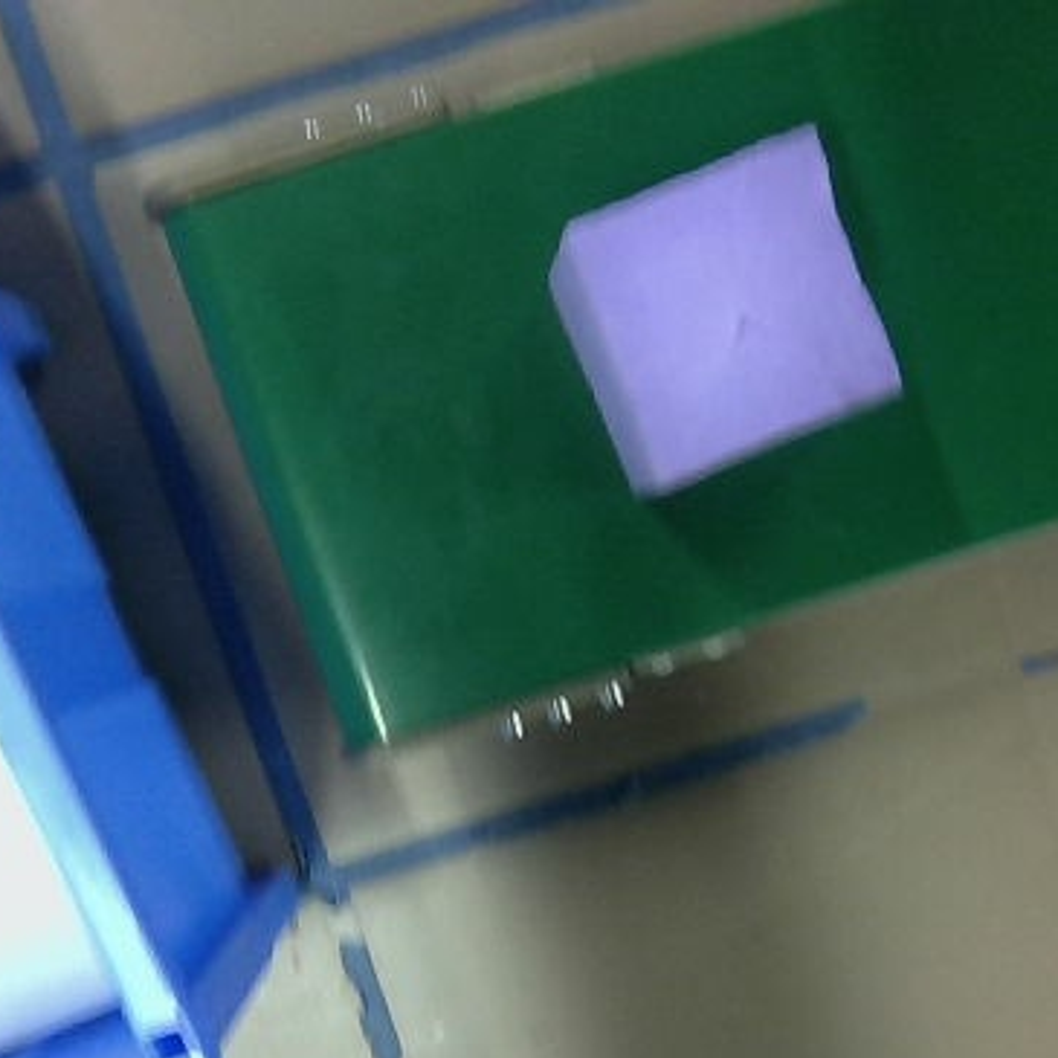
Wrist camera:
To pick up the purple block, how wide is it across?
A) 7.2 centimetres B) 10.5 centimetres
A

